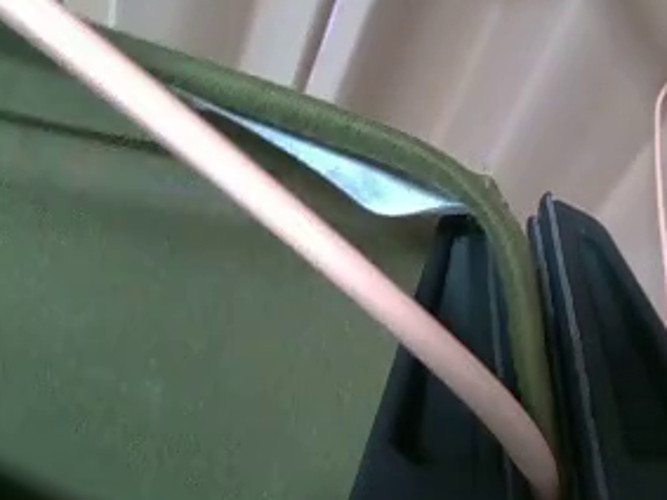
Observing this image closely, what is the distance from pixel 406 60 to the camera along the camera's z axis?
628 mm

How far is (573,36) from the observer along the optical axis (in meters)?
0.539

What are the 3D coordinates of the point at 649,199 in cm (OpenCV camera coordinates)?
(25.7, -4.2, 59.2)

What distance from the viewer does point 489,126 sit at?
24.57 inches

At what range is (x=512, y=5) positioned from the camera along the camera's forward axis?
55.3 centimetres

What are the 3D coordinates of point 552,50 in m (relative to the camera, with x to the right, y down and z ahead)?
(0.164, -0.149, 0.555)

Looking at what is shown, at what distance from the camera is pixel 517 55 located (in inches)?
22.58

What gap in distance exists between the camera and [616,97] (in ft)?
1.793

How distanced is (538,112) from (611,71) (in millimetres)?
71

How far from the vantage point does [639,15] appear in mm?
501

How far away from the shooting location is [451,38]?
1.954ft

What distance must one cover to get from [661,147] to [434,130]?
19.2cm

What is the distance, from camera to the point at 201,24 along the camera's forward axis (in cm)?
68.1

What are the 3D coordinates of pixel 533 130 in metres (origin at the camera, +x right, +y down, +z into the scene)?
(0.163, -0.097, 0.604)
